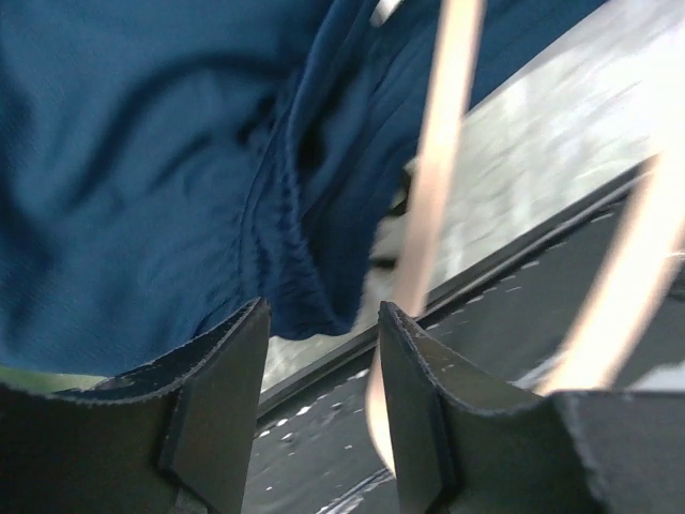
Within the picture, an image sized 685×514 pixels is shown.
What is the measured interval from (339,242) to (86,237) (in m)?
0.124

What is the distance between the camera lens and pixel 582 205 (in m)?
0.264

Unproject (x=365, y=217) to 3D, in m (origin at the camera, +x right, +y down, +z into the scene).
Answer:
(0.013, -0.023, 0.227)

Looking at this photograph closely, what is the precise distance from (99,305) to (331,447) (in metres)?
0.146

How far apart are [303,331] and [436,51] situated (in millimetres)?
164

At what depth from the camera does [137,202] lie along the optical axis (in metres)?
0.197

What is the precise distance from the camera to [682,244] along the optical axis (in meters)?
0.273

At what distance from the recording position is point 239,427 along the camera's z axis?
4.17 inches

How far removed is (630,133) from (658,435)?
30.1 cm

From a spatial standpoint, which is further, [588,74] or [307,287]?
[588,74]

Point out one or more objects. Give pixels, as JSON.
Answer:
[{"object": "shorts", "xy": [139, 161]}]

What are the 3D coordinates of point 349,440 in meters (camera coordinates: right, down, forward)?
(0.005, 0.105, 0.242)

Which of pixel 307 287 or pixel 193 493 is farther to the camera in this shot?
pixel 307 287

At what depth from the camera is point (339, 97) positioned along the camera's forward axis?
0.684ft

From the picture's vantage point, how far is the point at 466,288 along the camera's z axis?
252 millimetres

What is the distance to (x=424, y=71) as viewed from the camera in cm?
22.0

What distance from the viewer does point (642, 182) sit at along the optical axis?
0.271 metres

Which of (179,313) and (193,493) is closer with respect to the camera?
(193,493)
